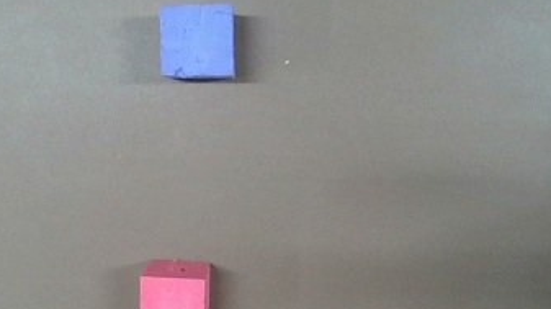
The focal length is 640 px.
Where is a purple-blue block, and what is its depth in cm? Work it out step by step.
Pixel: (195, 28)
Edge pixels: (196, 6), (198, 79)
Span in pixels = √((198 − 196)² + (79 − 6)²) = 73 px
True span ≈ 6.0 cm
Depth = focal length × true span / span in pixels = 640 × 6.0 / 73 = 52.6 cm
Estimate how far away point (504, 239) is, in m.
0.614
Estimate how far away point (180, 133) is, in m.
0.606
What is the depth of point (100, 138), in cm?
61.0
